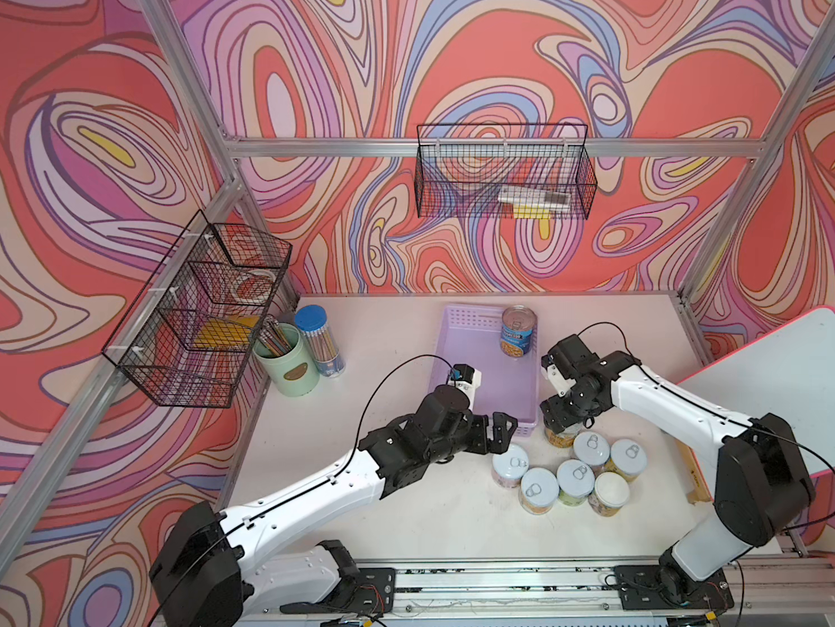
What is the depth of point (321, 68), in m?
0.810
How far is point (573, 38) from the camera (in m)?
0.787
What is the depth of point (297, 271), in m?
1.190
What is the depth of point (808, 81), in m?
0.796
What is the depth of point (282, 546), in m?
0.461
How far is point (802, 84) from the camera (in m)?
0.804
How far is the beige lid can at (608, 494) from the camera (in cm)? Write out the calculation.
Edges: (598, 514), (619, 473)
Actual size ≈ 8.9 cm
Size in pixels = √((619 - 598)² + (514 - 473)²) = 46 px
Focal length ≈ 410 px
Distance = focal length × actual size / size in pixels = 410 × 8.9 / 46 = 79.3 cm
